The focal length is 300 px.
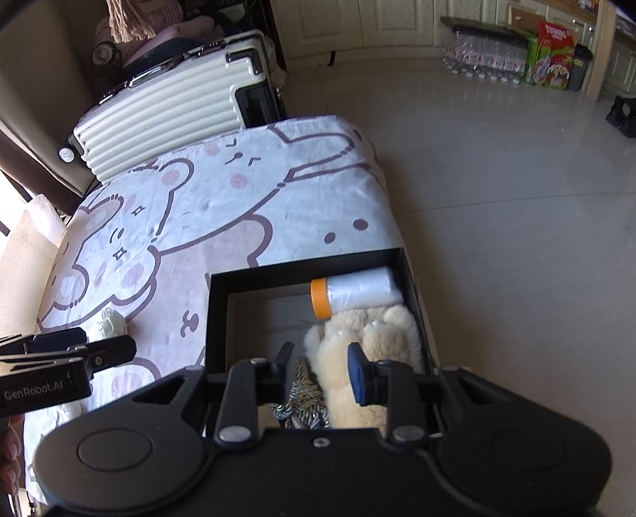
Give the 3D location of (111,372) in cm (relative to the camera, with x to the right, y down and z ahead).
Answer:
(-30.0, 13.7, 32.1)

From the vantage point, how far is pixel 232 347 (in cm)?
30.8

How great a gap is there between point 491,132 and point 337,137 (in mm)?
586

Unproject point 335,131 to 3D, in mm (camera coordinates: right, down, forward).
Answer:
(21, -267, 504)

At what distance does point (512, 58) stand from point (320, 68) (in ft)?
2.895

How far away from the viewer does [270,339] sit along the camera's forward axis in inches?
12.50

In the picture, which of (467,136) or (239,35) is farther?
(467,136)

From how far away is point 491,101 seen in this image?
0.838 m

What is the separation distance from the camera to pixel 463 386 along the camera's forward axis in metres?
0.079

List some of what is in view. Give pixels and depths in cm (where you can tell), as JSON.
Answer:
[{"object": "cream plush toy", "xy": [374, 342], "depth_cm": 23.4}, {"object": "braided cord", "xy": [304, 398]}, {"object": "black open box", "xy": [217, 319], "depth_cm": 28.5}]

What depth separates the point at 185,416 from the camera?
63 mm

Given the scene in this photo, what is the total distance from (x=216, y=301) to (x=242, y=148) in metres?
0.357

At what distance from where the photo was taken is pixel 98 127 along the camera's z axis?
44.6cm

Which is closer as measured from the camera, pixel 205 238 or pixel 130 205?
pixel 205 238

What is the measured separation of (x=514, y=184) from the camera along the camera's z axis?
61.7cm

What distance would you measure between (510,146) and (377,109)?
445 millimetres

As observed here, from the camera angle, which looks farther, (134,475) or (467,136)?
(467,136)

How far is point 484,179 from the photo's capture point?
635mm
